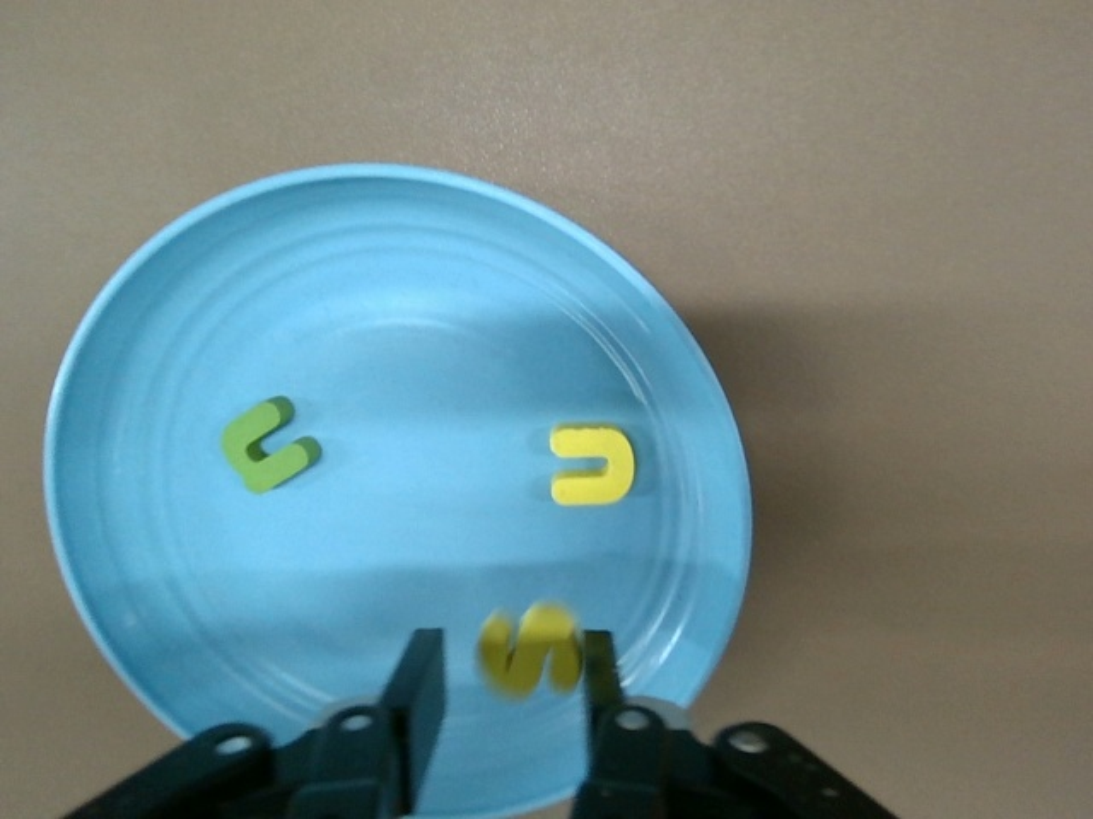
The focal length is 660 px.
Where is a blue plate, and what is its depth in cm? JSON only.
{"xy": [429, 307], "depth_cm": 18.6}
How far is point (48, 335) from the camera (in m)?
0.200
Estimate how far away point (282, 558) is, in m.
0.209
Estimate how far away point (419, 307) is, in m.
0.186
